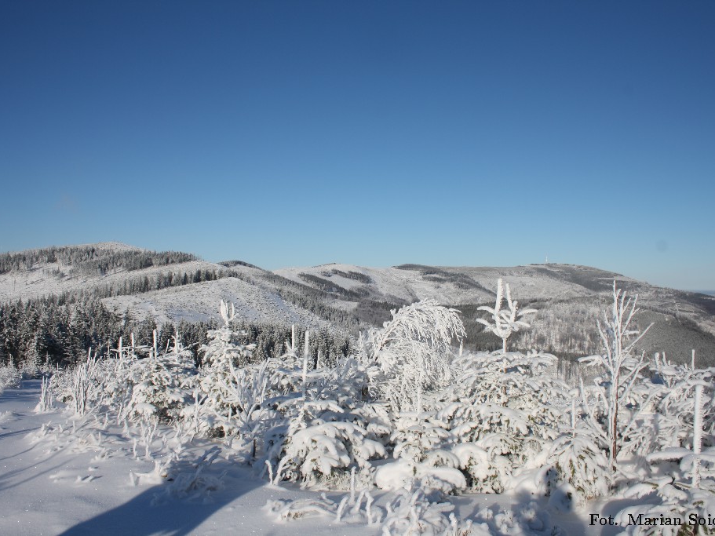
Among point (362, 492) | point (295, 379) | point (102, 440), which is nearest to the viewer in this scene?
point (362, 492)

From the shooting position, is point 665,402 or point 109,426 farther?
point 109,426

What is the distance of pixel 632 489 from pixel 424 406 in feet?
28.5

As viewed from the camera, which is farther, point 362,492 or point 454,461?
point 454,461

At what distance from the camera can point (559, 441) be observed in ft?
24.9

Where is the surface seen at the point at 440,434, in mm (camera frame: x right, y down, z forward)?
(1704, 3414, 8853)

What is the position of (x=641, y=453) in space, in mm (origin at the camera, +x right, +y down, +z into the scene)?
(5560, 3635, 8430)

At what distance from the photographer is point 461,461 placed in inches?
329

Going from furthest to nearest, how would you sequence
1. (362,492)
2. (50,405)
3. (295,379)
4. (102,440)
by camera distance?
(50,405) → (295,379) → (102,440) → (362,492)

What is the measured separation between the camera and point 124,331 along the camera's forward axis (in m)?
51.6

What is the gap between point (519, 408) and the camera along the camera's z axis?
8.89 metres

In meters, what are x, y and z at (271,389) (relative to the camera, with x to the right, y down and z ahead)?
(-2.49, 3.56, 12.66)

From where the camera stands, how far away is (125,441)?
10654 millimetres

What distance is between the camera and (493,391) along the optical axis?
9.05 m

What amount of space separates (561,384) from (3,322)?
51.9m

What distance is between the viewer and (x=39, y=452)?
928cm

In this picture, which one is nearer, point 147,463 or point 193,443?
point 147,463

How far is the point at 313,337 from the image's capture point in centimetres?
6268

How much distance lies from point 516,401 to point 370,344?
6234 millimetres

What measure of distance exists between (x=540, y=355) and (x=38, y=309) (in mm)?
61233

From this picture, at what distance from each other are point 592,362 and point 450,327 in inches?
213

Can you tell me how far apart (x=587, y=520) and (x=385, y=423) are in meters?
5.00

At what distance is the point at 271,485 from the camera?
27.2 ft
